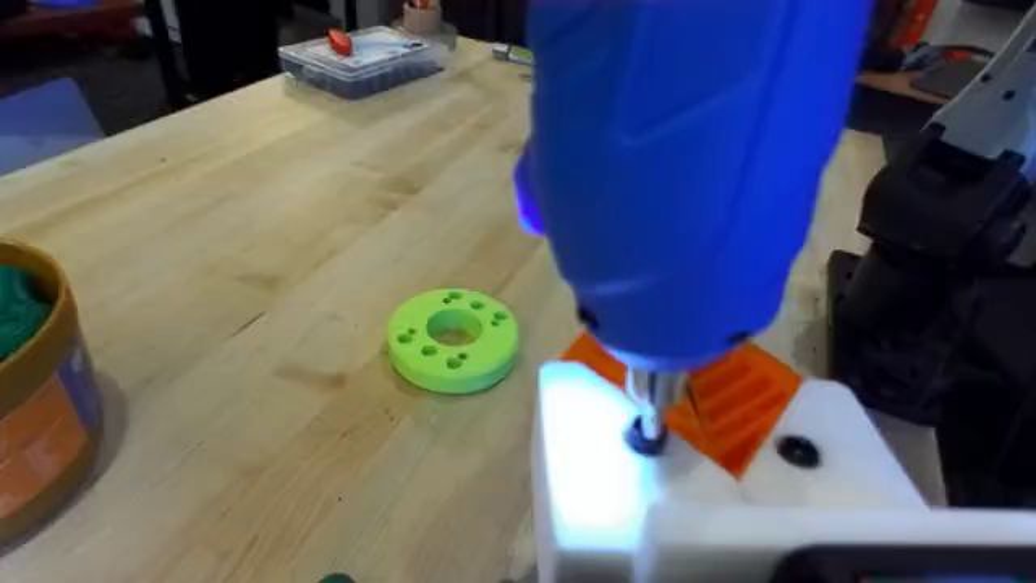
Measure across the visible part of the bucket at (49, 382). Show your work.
Physical size ≈ 12.3 cm
Edge pixels: (50, 258), (50, 515)
Size in the image = 515 - 258 = 257 px
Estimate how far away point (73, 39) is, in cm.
310.3
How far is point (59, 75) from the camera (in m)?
2.79
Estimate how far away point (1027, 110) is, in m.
0.33
